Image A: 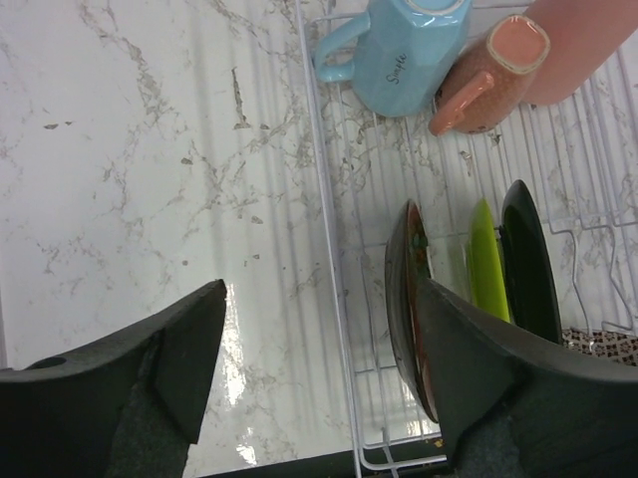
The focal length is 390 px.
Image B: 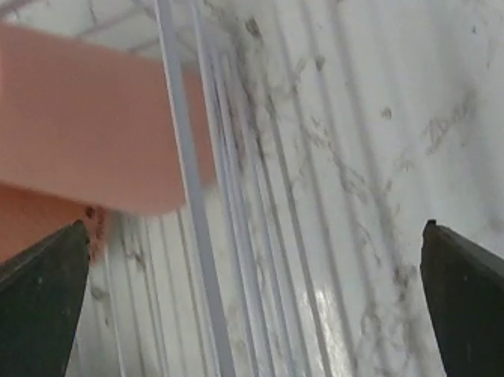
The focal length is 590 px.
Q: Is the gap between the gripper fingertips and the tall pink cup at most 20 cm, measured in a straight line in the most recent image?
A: Yes
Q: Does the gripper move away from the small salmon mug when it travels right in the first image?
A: No
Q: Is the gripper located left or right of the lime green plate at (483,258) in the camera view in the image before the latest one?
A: Left
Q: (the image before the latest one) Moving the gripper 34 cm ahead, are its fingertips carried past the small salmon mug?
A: Yes
